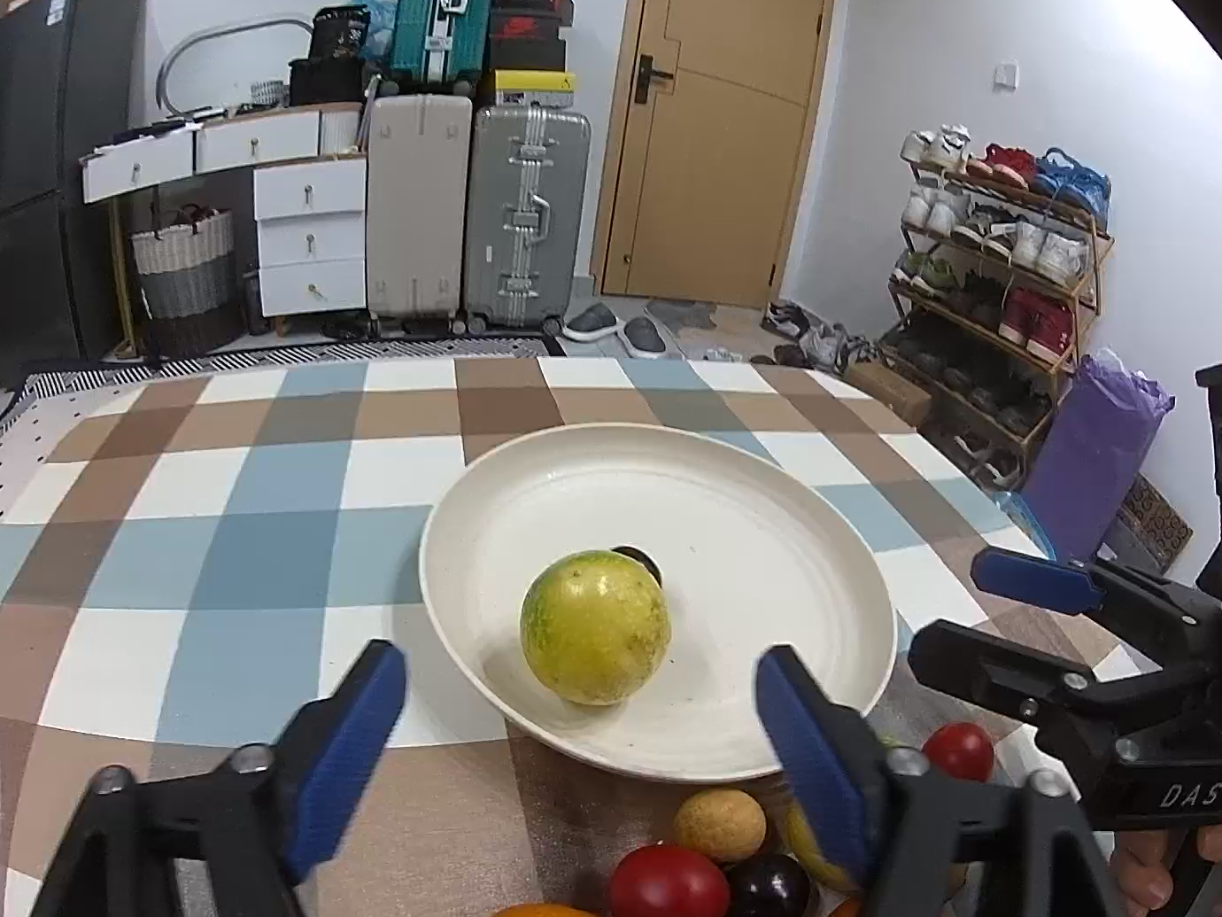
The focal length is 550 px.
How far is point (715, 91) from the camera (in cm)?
170.6
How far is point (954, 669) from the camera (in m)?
0.120
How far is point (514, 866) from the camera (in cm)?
13.3
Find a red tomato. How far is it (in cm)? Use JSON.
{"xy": [669, 891], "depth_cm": 11.0}
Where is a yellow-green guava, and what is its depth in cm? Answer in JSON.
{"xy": [596, 625], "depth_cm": 15.1}
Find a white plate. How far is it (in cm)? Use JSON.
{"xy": [773, 568], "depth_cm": 24.8}
